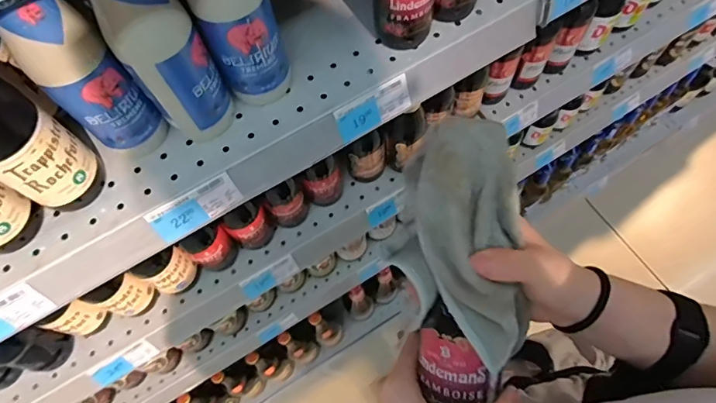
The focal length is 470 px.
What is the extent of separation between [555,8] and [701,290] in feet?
4.916

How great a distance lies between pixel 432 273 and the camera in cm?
28.3

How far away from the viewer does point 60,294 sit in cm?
42.0

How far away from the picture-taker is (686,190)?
1.548 meters

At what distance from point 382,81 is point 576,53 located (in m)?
0.440

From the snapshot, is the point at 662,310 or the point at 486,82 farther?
the point at 486,82

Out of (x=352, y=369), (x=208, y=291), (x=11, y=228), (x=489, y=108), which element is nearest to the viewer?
(x=11, y=228)

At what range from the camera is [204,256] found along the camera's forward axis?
0.574 meters

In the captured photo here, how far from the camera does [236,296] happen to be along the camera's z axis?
646 millimetres

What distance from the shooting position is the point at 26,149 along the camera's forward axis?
0.333m

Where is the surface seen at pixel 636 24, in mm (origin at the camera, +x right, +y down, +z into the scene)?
(441, -280, 745)

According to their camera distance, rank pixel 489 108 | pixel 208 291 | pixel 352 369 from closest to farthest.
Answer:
pixel 208 291 → pixel 489 108 → pixel 352 369

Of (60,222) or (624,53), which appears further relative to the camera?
(624,53)

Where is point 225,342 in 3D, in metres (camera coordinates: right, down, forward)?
(-0.254, 0.270, 0.903)

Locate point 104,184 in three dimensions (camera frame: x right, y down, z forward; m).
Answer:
(-0.225, -0.015, 0.417)

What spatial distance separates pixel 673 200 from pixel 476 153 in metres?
1.620

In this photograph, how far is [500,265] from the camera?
271 mm

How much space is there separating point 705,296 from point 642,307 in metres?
1.563

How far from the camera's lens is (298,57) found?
459 millimetres

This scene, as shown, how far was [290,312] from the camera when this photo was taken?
36.75 inches

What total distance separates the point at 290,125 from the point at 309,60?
73 mm

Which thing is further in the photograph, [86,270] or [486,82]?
[486,82]

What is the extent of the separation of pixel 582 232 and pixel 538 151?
62.1cm
